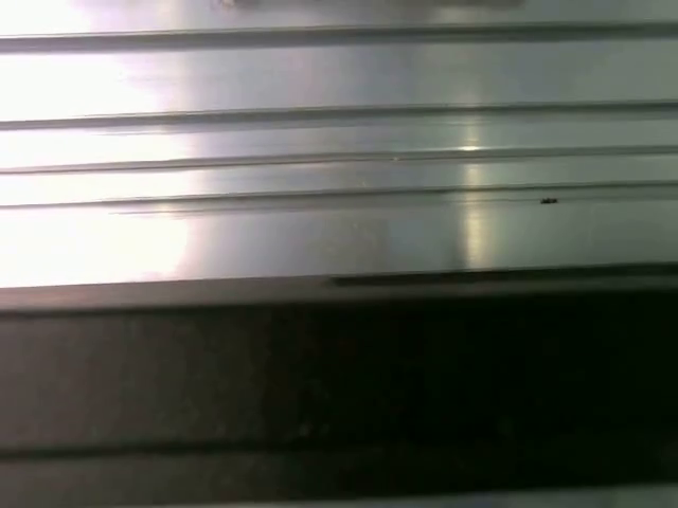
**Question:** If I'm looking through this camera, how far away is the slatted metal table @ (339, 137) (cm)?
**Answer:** 20.5 cm.

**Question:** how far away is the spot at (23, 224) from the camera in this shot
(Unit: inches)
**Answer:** It's 8.0 in away.

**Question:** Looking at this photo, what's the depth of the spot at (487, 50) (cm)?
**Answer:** 20.3 cm, roughly.

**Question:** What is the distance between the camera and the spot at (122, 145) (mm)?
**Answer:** Roughly 201 mm.

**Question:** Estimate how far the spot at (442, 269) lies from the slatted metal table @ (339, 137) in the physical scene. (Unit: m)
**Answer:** Roughly 0.083 m.

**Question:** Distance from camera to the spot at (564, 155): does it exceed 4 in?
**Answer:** yes

